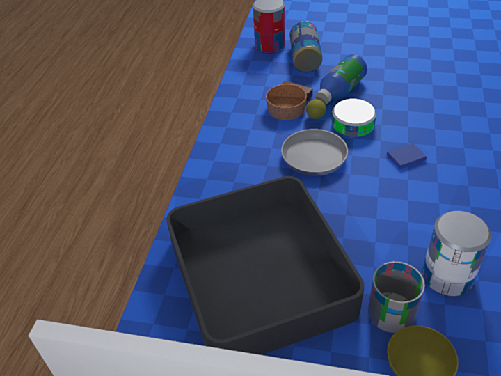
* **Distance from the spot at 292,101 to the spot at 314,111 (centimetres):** 9 cm
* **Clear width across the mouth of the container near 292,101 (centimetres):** 8 cm
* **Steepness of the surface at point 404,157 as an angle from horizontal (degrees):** 0 deg
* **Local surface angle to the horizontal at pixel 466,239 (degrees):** 0 deg
